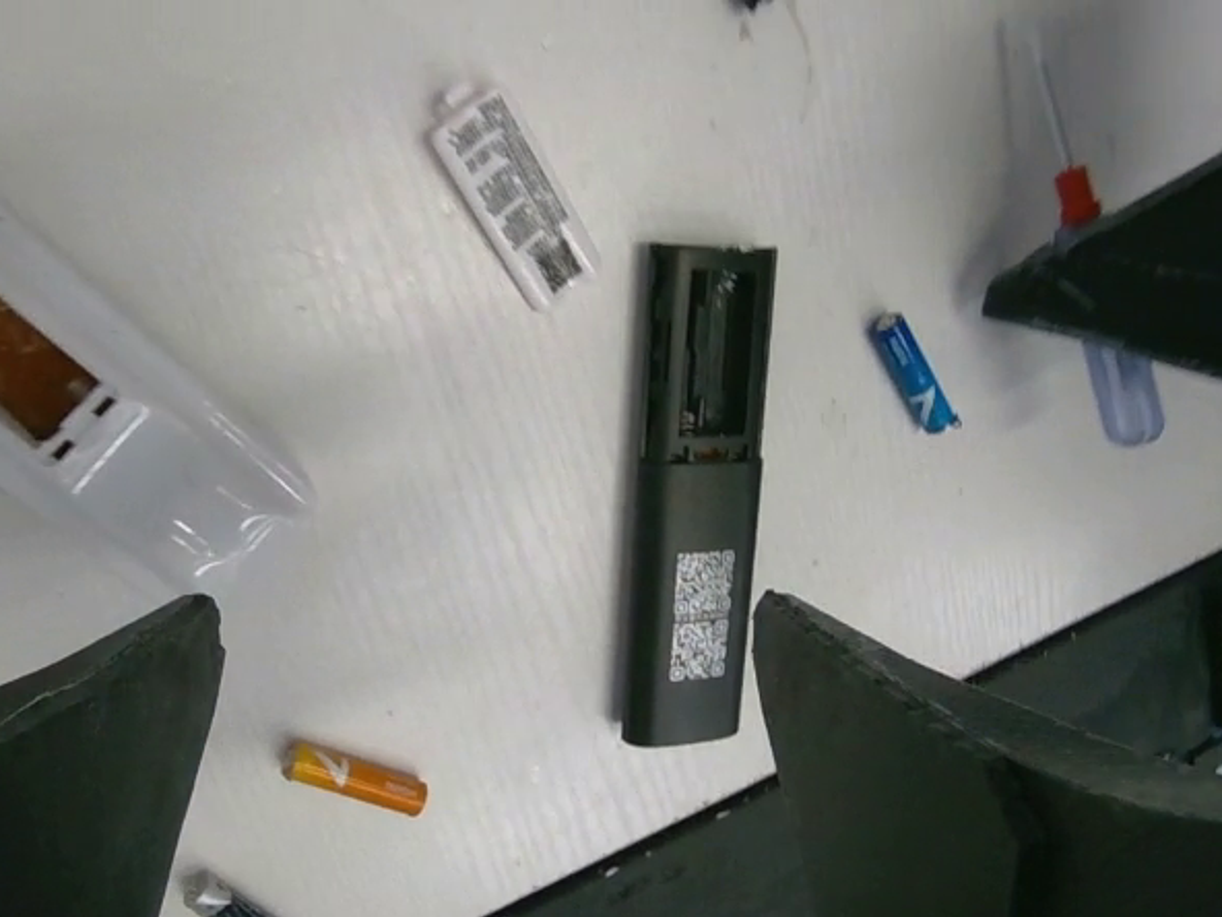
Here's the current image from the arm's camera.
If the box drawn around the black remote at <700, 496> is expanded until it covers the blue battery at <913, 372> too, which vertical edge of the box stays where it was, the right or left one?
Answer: left
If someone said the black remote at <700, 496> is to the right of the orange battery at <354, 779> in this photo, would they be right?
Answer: yes
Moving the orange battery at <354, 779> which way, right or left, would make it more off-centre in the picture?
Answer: left
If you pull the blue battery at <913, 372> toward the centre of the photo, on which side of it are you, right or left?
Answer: left
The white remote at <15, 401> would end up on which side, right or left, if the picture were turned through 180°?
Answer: right
